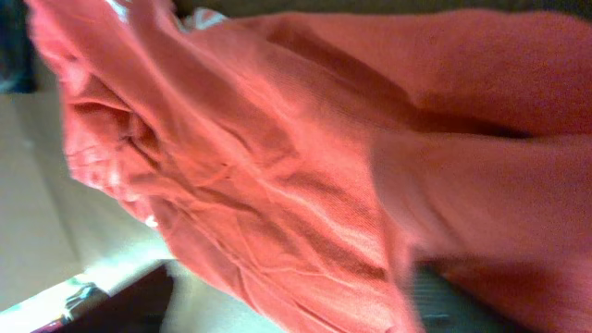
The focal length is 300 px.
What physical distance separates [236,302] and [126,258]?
0.984 feet

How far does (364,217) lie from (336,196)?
15 millimetres

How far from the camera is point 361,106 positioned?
113 millimetres

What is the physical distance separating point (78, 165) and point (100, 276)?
496 mm

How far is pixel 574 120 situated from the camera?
0.078 meters

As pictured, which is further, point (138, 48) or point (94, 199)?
point (94, 199)

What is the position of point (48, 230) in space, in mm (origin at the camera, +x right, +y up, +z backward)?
(-649, -173, -788)

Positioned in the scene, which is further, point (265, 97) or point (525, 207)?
point (265, 97)

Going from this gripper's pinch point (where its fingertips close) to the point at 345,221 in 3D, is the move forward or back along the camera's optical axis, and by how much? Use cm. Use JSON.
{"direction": "forward", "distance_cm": 3.8}

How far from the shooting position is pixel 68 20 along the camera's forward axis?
21.9 cm

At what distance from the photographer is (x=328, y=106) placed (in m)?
0.119

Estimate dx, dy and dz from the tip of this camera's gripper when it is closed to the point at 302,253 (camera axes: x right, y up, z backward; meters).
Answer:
(0.005, -0.010, -0.058)

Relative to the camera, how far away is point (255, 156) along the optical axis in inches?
6.11

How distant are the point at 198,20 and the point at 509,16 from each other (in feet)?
0.435

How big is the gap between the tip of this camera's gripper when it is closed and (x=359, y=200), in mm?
48

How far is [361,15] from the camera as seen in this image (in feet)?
0.369

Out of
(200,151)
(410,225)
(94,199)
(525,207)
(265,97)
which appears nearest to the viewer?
(525,207)

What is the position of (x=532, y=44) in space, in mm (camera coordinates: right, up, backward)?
(66, 33, -82)

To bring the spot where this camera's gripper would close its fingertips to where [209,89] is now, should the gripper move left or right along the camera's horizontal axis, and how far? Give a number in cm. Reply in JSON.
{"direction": "left", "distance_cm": 4.6}

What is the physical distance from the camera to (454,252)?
0.090 m

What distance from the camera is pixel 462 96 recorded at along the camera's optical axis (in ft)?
0.305

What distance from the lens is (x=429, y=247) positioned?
9.5 centimetres

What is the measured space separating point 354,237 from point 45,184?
0.887 meters

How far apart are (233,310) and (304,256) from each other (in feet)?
0.527

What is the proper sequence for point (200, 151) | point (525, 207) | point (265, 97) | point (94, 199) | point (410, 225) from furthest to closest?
point (94, 199) → point (200, 151) → point (265, 97) → point (410, 225) → point (525, 207)

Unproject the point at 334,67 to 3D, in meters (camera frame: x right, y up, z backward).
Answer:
(0.016, 0.039, -0.120)

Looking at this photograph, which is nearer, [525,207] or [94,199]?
[525,207]
